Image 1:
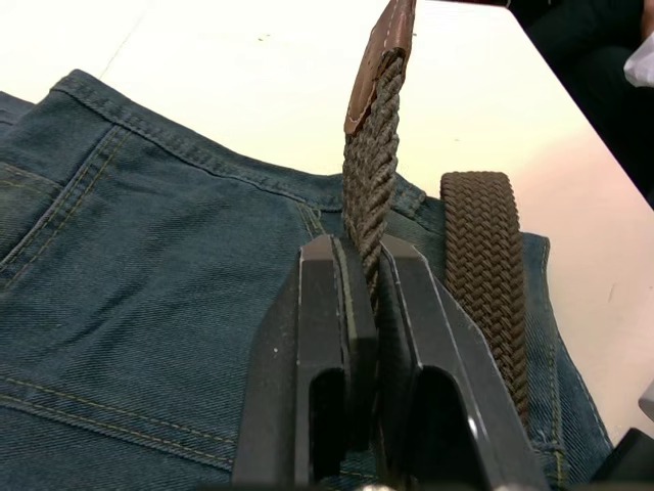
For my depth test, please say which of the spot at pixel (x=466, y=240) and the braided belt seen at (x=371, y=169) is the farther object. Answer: the spot at pixel (x=466, y=240)
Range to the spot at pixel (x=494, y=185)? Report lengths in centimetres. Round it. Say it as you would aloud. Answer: twenty-two centimetres
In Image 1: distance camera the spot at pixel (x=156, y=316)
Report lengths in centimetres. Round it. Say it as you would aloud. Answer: twenty centimetres
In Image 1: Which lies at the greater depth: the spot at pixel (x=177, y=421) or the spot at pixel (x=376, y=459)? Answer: the spot at pixel (x=177, y=421)
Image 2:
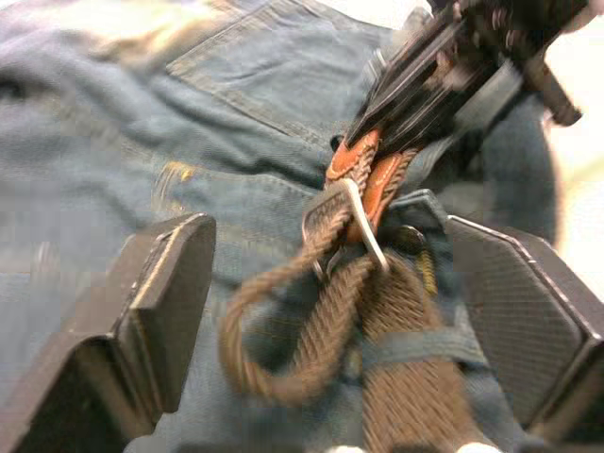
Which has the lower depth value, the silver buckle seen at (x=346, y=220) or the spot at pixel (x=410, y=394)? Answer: the spot at pixel (x=410, y=394)
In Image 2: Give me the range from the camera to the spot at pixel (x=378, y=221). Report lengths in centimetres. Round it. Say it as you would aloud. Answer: seventeen centimetres
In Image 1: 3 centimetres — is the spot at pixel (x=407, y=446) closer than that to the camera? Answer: no
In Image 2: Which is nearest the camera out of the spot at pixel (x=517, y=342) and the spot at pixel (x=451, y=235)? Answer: the spot at pixel (x=517, y=342)
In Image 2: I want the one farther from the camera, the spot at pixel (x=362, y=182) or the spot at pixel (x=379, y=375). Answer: the spot at pixel (x=362, y=182)
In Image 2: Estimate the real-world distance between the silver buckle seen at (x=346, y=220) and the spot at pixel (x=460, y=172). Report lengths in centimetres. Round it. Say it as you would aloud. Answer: nine centimetres
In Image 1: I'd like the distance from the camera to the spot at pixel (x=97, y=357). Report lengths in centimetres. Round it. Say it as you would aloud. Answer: eighteen centimetres
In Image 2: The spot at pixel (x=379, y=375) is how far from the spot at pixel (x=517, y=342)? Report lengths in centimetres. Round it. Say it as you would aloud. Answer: eight centimetres
